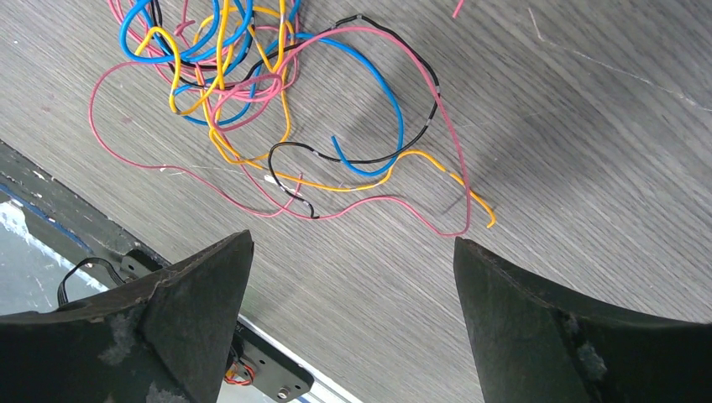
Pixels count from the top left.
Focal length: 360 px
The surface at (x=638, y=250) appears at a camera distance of 0.164 meters.
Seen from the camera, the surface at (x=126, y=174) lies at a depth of 0.256 meters.
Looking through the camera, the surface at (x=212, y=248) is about 0.124 meters away.
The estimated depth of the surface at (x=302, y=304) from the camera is 0.272 meters.
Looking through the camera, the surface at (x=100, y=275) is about 0.351 meters away.
